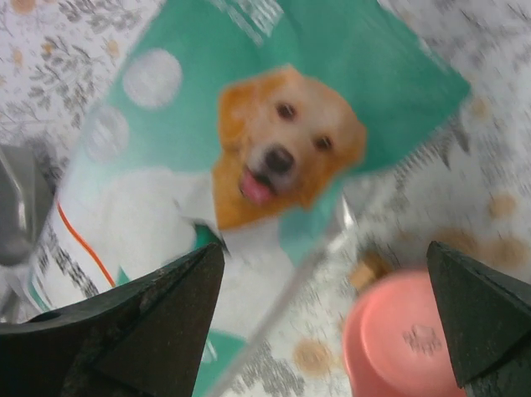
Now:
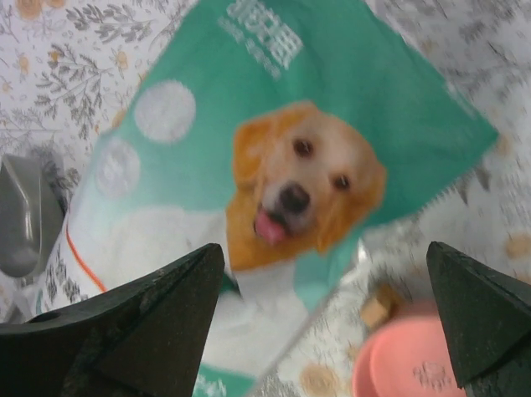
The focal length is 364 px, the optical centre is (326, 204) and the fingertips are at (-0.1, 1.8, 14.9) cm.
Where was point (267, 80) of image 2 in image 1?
[249, 46]
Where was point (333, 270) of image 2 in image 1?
[317, 222]
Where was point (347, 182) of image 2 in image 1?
[329, 143]
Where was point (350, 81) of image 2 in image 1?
[329, 44]
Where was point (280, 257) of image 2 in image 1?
[265, 213]
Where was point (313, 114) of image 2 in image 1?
[295, 77]
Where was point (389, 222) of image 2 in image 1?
[373, 182]
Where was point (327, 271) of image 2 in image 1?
[311, 222]
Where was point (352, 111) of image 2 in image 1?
[332, 74]
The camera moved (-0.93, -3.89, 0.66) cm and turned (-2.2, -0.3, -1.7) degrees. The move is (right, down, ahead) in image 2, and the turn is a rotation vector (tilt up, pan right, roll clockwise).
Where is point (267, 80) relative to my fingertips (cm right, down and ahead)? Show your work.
Same point in image 1: (249, 46)
Lens distortion: small
Without the rotation = (249, 46) rotated by (2.2, 0.3, 1.7) degrees = (255, 27)
Parallax in y = 27 - 80 = -53 px
Pixels from centre = 27 - 204 = -177 px
Depth = (focal length * move down - pixels from centre * move ahead) / parallax = (364 * (-3.89) - (-177) * 0.66) / (-53) = (-1415.96 - (-116.82)) / (-53) = -1299.14 / (-53) = 24.5 cm
Right of the camera = (x - centre x) * depth / focal length = (267 - 326) * 24.5 / 364 = -4.0 cm
Down from the camera = (y - centre y) * depth / focal length = (80 - 204) * 24.5 / 364 = -8.3 cm
Offset = (right, down, depth) - fingertips = (-4.0, -8.3, 24.5) - (-0.1, 1.8, 14.9) = (-3.9, -10.1, 9.6) cm
Between the fingers? no
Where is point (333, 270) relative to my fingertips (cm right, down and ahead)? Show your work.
Same point in image 1: (317, 222)
Lens distortion: small
Without the rotation = (317, 222) rotated by (2.2, 0.3, 1.7) degrees = (319, 208)
Parallax in y = 208 - 270 = -62 px
Pixels from centre = 208 - 204 = 4 px
Depth = (focal length * move down - pixels from centre * move ahead) / parallax = (364 * (-3.89) - 4 * 0.66) / (-62) = (-1415.96 - 2.64) / (-62) = -1418.6 / (-62) = 22.9 cm
Right of the camera = (x - centre x) * depth / focal length = (333 - 326) * 22.9 / 364 = 0.4 cm
Down from the camera = (y - centre y) * depth / focal length = (270 - 204) * 22.9 / 364 = 4.2 cm
Offset = (right, down, depth) - fingertips = (0.4, 4.2, 22.9) - (-0.1, 1.8, 14.9) = (0.5, 2.4, 8.0) cm
Between the fingers? no
